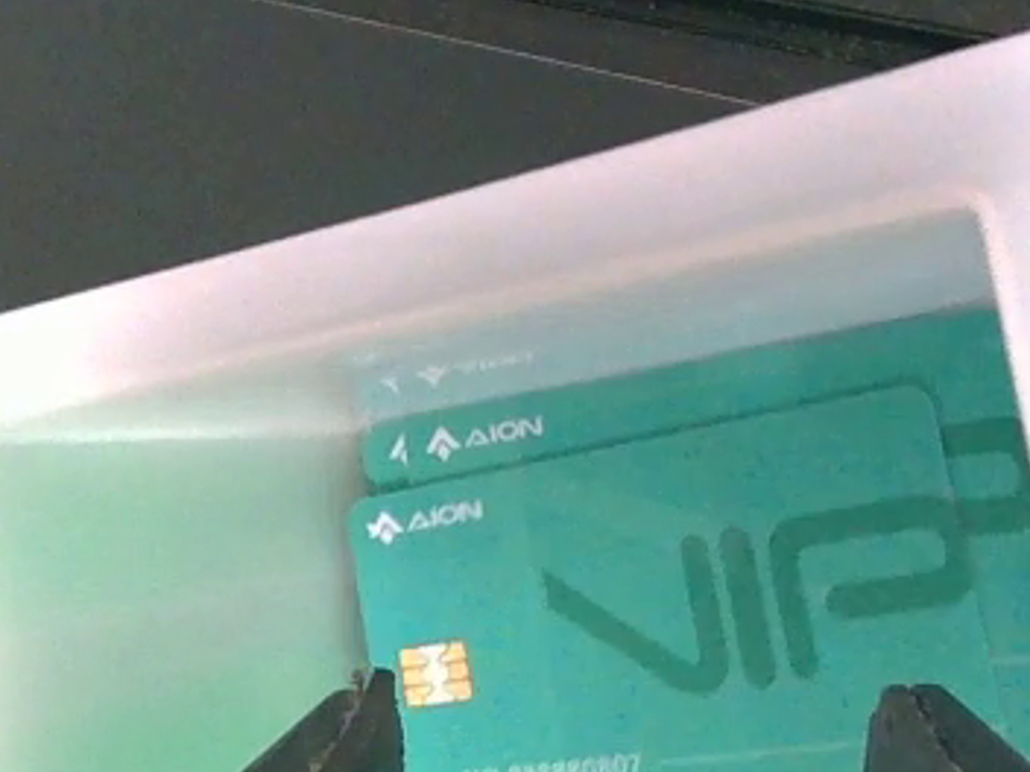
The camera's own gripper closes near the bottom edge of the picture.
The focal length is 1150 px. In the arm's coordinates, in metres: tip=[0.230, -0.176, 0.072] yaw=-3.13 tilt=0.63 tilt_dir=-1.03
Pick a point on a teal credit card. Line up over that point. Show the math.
Teal credit card: at (645, 638)
Where the gripper would land: (781, 640)
Gap right in the image ~ -0.018 m
Gap up in the image ~ -0.001 m
Image right, in the arm's axes = (cos(yaw), sin(yaw)) = (cos(-3.13), sin(-3.13)) = (-1.000, -0.012)
Image up, in the arm's axes = (-sin(yaw), cos(yaw)) = (0.012, -1.000)
Move = gap right * image right + gap up * image up = -0.018 * (-1.000, -0.012) + (-0.001) * (0.012, -1.000) = (0.018, 0.001) m
Goal = tip + move = (0.230, -0.176) + (0.018, 0.001) = (0.248, -0.175) m
Length of the move = sqrt(0.018**2 + 0.001**2) = 0.018 m
Lined up to begin with (within 0.02 m)? 0.018 < 0.02, so yes
